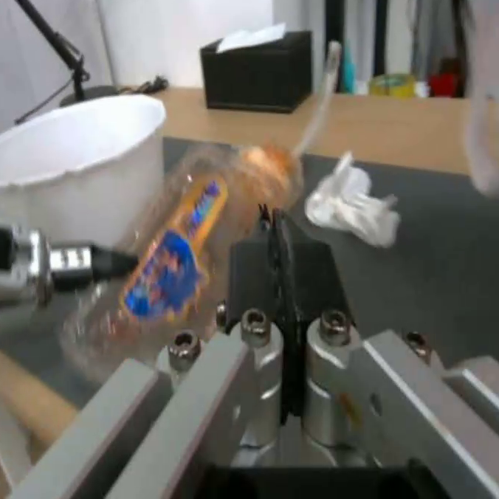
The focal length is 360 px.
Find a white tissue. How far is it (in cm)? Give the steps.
Position in the image: (241, 38)
Opposite edges: (218, 44), (285, 30)
Size in pixels = √((285 - 218)² + (44 - 30)²) = 68 px
Real size ≈ 13.1 cm
Distance from the camera = focal length × real size / size in pixels = 360 × 13.1 / 68 = 69.4 cm
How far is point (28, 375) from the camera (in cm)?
32.1
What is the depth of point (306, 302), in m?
0.100
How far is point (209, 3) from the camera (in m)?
0.843
